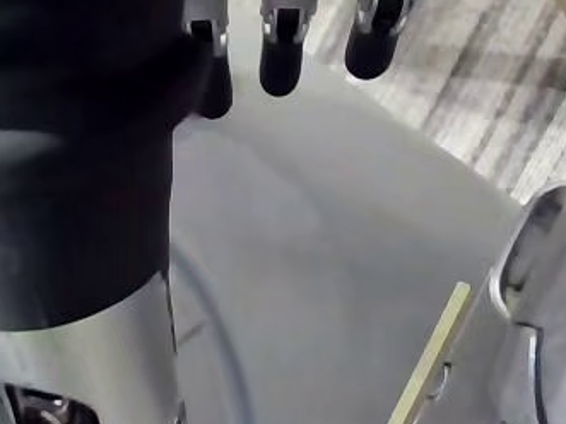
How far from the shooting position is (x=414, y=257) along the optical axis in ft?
0.86

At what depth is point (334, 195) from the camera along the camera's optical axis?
21.9cm

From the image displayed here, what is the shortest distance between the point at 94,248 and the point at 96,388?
0.85 inches

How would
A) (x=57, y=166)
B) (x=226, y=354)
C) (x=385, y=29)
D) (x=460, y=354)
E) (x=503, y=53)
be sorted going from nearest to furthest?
(x=57, y=166), (x=385, y=29), (x=226, y=354), (x=460, y=354), (x=503, y=53)

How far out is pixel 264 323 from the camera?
0.21 m

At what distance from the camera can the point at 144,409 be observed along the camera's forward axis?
0.07m

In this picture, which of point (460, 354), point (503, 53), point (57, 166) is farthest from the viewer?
point (503, 53)

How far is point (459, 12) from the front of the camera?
583 mm

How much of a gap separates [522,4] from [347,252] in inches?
17.15

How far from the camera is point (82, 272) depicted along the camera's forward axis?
0.06 m

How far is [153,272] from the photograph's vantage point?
0.228 feet

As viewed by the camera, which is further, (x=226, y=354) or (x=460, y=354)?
(x=460, y=354)

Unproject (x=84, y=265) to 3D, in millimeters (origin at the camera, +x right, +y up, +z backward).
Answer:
(-24, -7, -59)

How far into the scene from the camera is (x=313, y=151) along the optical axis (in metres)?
0.21

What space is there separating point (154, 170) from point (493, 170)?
49.5cm

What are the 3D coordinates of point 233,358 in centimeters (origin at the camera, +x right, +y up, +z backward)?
(-2.0, -5.8, -20.6)

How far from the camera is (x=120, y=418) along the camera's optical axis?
7.2 cm

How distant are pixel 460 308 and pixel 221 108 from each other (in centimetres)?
19.0

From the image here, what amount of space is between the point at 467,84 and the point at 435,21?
0.10 meters

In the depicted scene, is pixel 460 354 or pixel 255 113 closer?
pixel 255 113

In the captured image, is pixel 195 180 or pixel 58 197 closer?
pixel 58 197

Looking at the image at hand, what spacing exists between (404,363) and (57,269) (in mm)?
245

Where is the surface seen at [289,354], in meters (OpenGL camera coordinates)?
(0.002, -0.061, -0.224)
